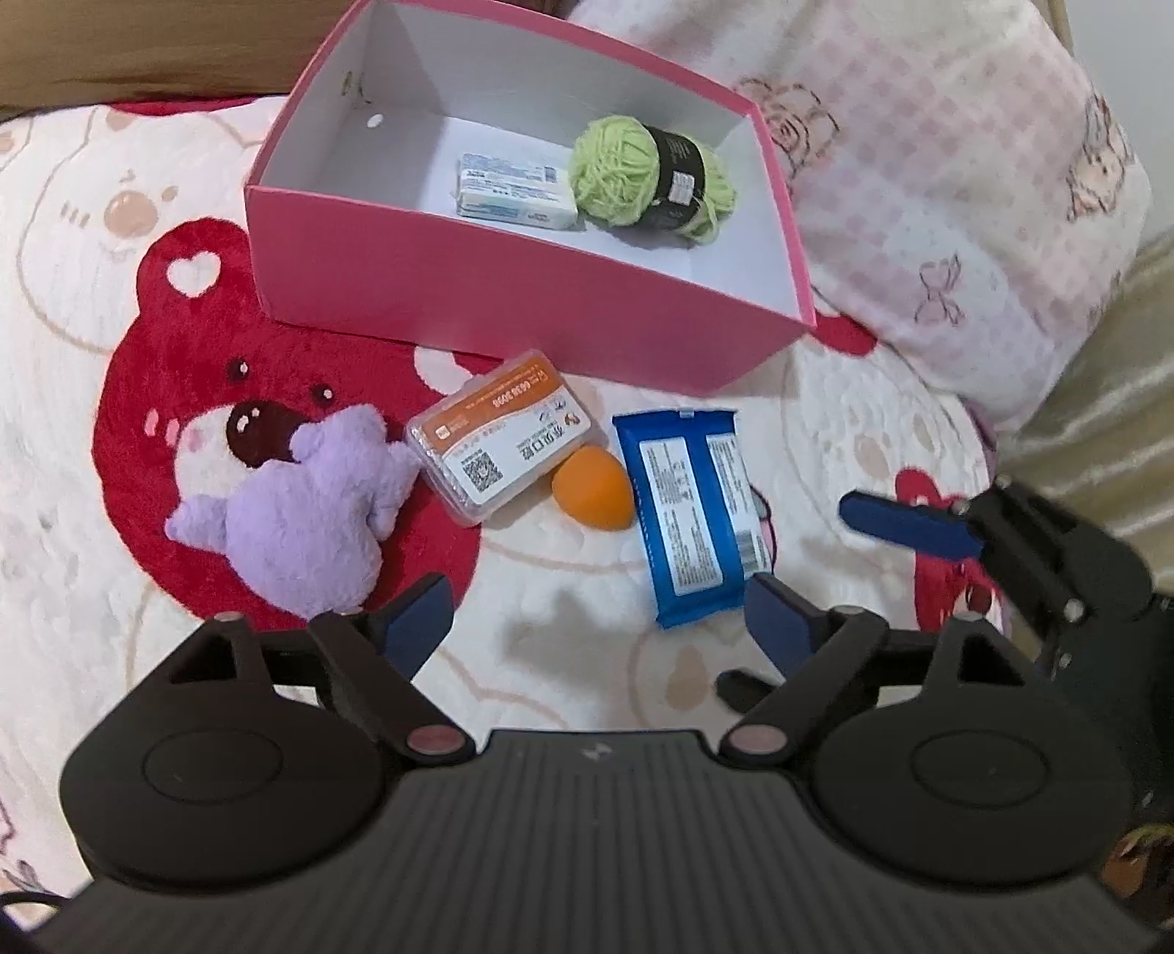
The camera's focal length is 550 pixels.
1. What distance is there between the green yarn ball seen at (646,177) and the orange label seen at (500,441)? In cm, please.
19.2 centimetres
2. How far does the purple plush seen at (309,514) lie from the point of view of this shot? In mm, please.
205 millimetres
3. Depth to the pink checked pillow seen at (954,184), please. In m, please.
0.350 metres
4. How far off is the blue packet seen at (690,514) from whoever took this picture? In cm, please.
30.4 centimetres
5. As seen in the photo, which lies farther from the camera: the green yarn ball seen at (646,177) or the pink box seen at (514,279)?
the green yarn ball
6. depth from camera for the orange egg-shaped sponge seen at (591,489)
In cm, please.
27.9 centimetres
